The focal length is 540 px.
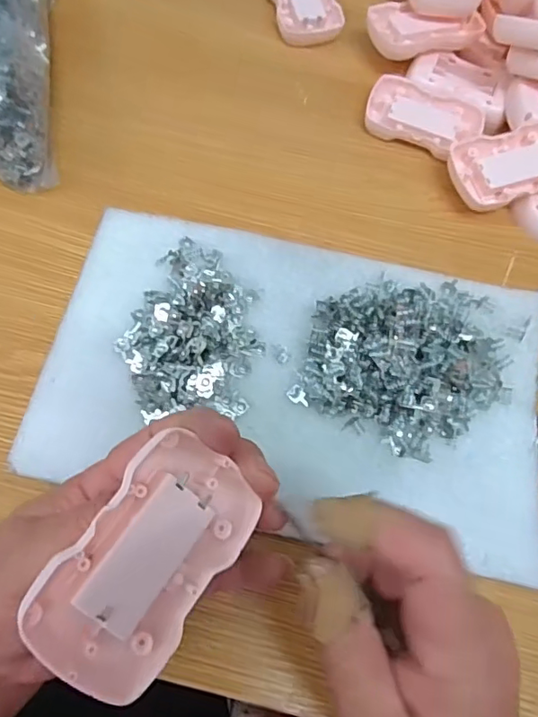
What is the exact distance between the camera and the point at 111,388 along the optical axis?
319 mm

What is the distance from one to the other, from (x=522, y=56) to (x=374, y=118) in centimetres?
11.3

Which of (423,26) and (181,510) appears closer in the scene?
(181,510)

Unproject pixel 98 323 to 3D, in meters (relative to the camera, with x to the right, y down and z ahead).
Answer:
(-0.107, -0.022, 0.330)

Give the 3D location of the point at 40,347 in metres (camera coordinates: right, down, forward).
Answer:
(-0.147, -0.007, 0.337)

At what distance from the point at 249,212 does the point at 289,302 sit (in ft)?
0.26

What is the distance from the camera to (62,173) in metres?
0.37

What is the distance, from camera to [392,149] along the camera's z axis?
0.41m

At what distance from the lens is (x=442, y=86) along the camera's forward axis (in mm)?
429

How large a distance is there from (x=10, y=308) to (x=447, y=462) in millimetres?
291

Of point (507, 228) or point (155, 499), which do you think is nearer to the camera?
point (155, 499)

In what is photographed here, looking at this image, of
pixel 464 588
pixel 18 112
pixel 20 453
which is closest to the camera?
pixel 464 588

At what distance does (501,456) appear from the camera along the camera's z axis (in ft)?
1.10

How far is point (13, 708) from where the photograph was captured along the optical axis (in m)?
0.25

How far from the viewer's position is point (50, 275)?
0.35m

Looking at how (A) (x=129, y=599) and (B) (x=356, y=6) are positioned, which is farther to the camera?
(B) (x=356, y=6)

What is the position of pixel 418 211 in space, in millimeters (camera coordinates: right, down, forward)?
(111, -110, 403)

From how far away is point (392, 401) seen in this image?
31.8cm

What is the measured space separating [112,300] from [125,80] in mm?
199

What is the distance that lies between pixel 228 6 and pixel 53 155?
210mm

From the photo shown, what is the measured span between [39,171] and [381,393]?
0.28 metres

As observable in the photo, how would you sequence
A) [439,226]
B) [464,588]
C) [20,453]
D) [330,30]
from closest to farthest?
[464,588], [20,453], [439,226], [330,30]

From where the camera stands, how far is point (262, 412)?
0.33 m
